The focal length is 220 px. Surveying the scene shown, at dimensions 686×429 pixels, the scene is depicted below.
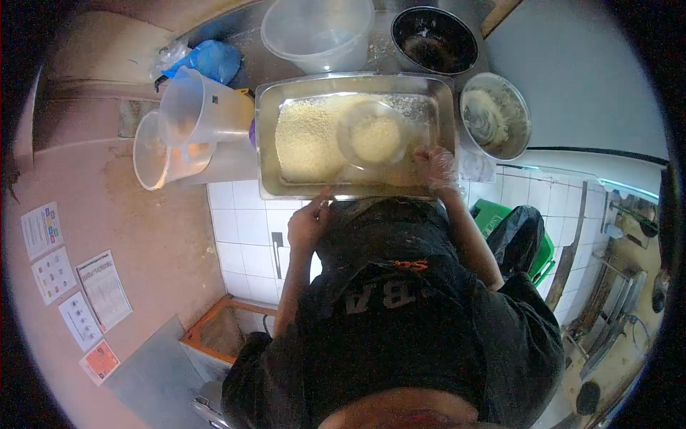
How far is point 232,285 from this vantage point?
196.1 centimetres

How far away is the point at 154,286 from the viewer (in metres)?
1.070

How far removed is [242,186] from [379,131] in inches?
55.66

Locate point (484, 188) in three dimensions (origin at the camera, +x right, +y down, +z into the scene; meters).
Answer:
(1.066, -0.233, 1.366)

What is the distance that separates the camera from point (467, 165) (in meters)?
0.563

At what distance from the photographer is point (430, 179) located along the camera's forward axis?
45.9 centimetres

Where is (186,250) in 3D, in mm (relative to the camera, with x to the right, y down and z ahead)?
(-1257, 255, 1456)

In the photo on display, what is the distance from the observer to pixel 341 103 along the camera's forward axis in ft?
1.850

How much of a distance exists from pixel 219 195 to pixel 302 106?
1437 mm

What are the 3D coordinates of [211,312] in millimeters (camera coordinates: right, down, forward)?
(-1220, 882, 1673)

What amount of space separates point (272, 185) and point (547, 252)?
4.662ft

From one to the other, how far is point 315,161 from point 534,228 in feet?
3.426

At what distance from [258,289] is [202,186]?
3.513 ft

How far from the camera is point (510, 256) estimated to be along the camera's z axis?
0.842m

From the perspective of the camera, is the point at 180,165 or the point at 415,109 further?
the point at 180,165

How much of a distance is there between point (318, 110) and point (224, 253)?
176.6 centimetres

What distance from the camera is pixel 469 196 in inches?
55.25

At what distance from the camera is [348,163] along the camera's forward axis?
58.7 cm

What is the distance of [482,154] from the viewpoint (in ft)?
1.767
